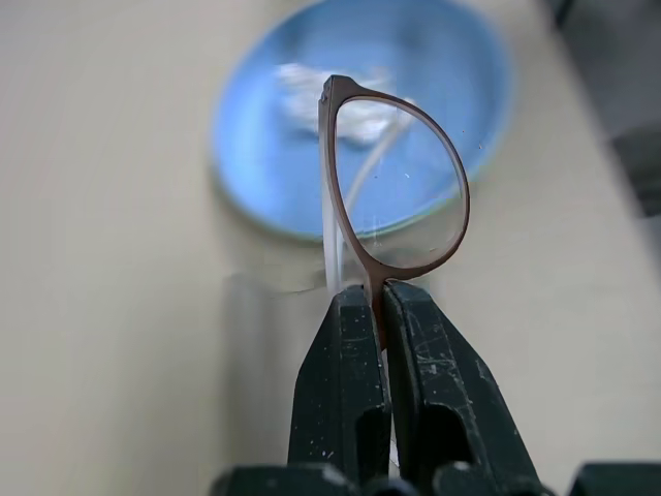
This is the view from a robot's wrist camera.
| point x=557, y=106 depth | 24.7 cm |
| 3D dist point x=457, y=413 to point x=248, y=271 | 21.0 cm |
| Euclidean distance point x=225, y=225 to point x=557, y=106 | 22.3 cm |
| point x=457, y=413 distance to camera | 6.0 cm |
| point x=225, y=225 distance to camera | 27.7 cm |
| measured depth of point x=489, y=64 | 25.0 cm |
